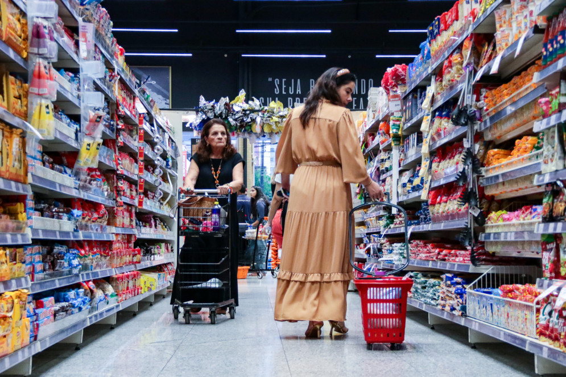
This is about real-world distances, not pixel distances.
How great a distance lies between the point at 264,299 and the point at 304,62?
1039 cm

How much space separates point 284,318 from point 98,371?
128 cm

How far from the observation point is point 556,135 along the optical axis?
2.31m

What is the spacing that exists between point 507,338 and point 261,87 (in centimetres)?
1357

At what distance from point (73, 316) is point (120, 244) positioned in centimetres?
145

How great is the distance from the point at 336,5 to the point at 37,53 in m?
13.2

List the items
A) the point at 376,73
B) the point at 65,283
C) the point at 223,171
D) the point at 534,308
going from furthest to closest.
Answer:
the point at 376,73
the point at 223,171
the point at 65,283
the point at 534,308

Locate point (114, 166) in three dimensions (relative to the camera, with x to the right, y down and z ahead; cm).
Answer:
(-129, -17, 436)

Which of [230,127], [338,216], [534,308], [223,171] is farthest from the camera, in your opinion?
[230,127]

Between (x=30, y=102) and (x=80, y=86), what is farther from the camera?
(x=80, y=86)

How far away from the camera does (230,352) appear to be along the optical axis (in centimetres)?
313

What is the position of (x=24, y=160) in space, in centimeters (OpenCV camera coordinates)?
(-119, -13, 263)

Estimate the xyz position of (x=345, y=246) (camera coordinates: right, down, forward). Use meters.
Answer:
(0.40, 0.37, 3.66)

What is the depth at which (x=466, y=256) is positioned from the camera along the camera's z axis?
3434 mm

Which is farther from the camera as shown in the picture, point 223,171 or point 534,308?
point 223,171

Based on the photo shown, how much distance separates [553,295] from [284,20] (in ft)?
44.1

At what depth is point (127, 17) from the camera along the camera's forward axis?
14594mm

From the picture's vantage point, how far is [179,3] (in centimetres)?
1488

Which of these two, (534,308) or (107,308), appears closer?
(534,308)

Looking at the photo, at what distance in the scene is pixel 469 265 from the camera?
3305mm

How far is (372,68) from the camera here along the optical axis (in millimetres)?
15875

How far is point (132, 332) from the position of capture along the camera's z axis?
4.00 m

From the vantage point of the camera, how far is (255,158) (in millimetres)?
15070
